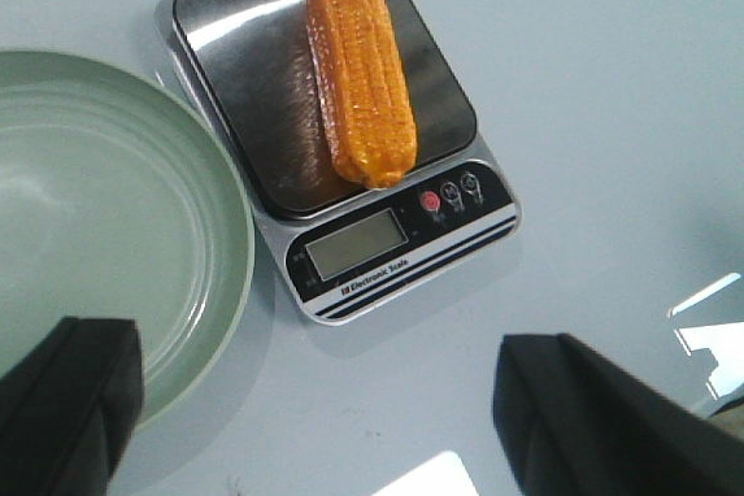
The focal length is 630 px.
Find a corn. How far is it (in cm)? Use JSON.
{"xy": [361, 85], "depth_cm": 30.5}
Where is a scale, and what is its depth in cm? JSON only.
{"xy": [349, 244], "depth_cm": 33.3}
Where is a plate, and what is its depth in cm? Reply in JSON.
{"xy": [75, 192], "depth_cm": 32.0}
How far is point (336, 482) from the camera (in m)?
0.315
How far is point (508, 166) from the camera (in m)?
0.406
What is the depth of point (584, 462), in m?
0.079
